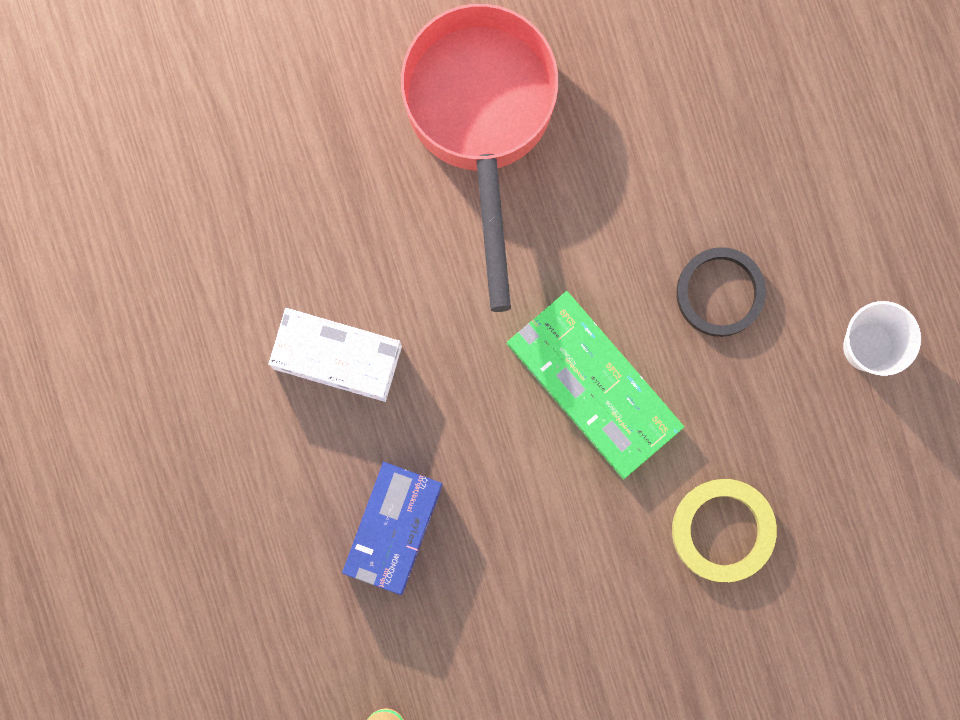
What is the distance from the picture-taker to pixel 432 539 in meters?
2.73

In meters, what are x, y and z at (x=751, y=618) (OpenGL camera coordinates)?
(0.298, -0.284, -2.724)

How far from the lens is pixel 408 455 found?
2.74m

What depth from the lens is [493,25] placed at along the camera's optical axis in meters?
2.76

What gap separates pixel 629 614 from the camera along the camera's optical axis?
2724mm

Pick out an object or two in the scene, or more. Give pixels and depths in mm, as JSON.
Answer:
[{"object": "box", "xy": [595, 385], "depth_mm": 2712}, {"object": "pot", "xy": [481, 105], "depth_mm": 2765}]

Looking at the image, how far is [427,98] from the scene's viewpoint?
108.89 inches

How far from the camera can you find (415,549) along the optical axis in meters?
2.66

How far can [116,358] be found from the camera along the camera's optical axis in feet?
9.01

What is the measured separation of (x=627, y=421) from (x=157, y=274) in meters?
0.55

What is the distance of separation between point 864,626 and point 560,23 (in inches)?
29.49

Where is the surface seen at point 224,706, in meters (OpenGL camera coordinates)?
(-0.280, -0.379, -2.716)

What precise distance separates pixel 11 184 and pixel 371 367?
46.2cm

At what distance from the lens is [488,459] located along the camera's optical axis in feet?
8.98

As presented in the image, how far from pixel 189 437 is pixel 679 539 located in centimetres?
55.1
